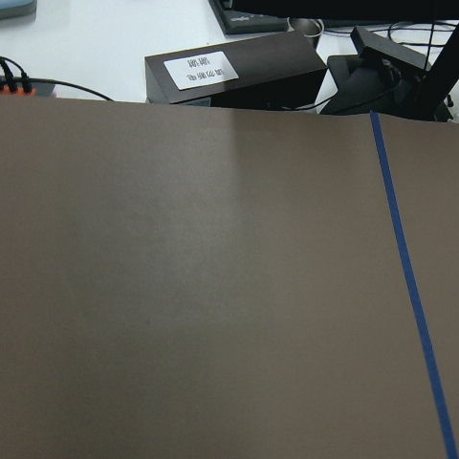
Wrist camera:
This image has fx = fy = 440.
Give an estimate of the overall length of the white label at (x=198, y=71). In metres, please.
Approx. 0.077 m.
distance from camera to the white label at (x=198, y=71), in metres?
Approx. 0.544 m.
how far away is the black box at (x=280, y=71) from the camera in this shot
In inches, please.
Approx. 22.7 in.
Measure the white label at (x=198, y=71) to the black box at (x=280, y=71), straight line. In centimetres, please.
Approx. 10.7 cm.
